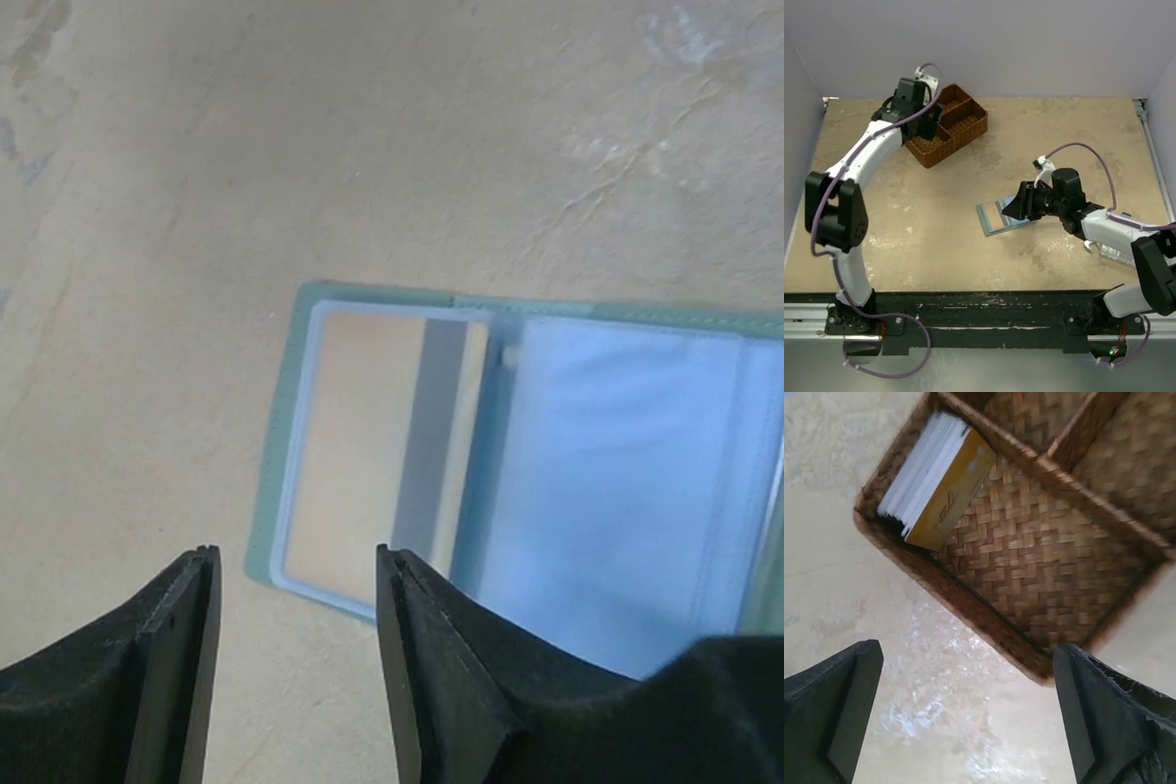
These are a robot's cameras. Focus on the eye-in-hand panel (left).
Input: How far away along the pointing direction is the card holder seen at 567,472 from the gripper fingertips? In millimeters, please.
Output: approximately 37 millimeters
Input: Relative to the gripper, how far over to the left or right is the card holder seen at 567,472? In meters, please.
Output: right by 0.069 meters
